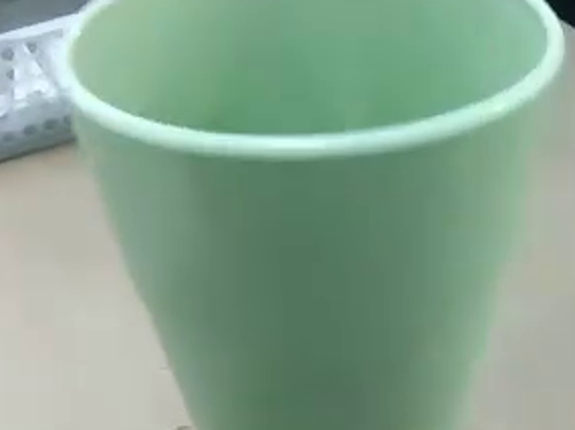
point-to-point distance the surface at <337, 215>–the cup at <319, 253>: 0.7 centimeters
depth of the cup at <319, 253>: 9.7 centimeters
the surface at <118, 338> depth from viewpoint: 28.0 centimeters
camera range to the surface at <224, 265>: 10.2 centimeters
